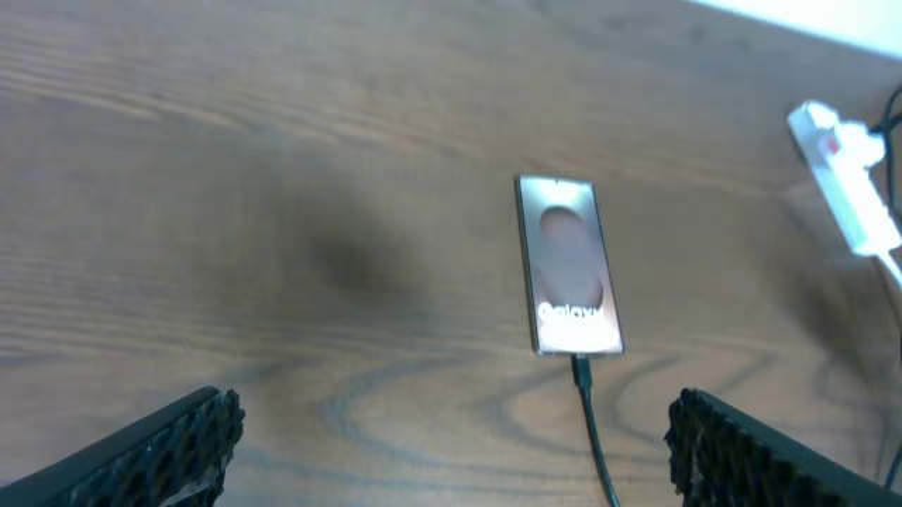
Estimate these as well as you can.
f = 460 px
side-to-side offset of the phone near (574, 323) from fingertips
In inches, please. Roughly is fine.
Looks like 4 inches right.
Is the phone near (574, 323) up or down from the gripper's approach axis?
It's down in the gripper's frame.
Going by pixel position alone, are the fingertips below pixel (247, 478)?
No.
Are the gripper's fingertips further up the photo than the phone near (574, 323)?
No.
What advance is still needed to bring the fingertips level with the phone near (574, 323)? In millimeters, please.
235 millimeters more.
